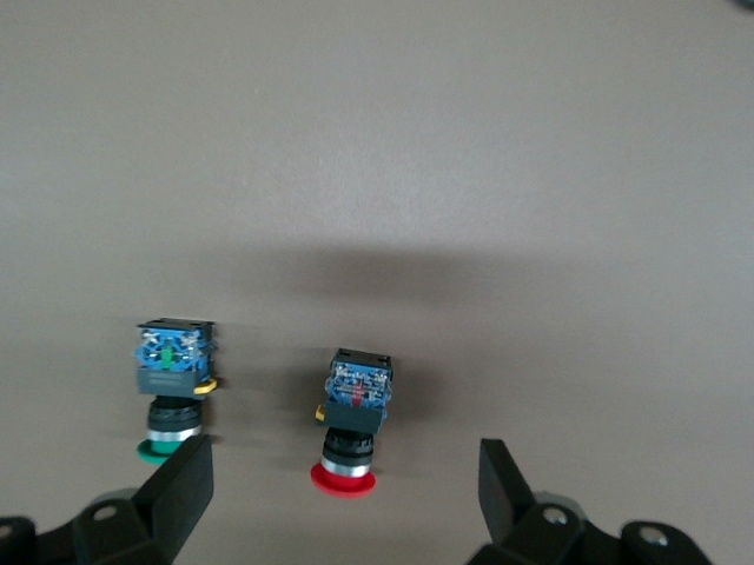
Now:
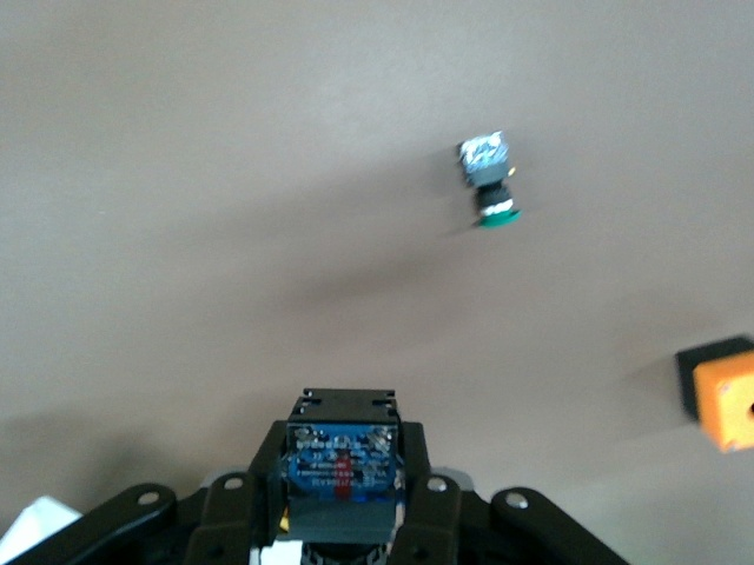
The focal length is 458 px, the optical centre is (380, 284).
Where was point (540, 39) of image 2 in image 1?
[309, 227]
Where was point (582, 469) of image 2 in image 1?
out of view
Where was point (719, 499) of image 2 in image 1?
out of view
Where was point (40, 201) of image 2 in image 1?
out of view
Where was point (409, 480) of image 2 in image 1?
on the gripper
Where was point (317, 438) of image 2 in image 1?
moved
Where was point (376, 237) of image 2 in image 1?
[11, 402]
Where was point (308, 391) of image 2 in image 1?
moved
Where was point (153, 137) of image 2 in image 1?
out of view
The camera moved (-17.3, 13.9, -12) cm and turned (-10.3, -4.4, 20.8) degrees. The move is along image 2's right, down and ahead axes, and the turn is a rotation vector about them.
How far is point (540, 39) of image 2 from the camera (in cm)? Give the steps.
Match in image 1: (309, 227)
Lens distortion: small
With the camera's turn undone = (309, 227) rotated by (10.3, 4.4, -20.8) degrees = (311, 167)
Parallax in x = 311 - 540 = -229 px
Pixels from centre = 311 - 380 = -69 px
Depth = (focal length * move right - pixels from centre * move ahead) / parallax = (458 * (-17.3) - (-69) * (-12)) / (-229) = (-7923.4 - 828) / (-229) = -8751.4 / (-229) = 38.2 cm
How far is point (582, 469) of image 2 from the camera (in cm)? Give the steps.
Match in image 1: out of view, so can't triangulate
Depth by eye: about 51.4 cm
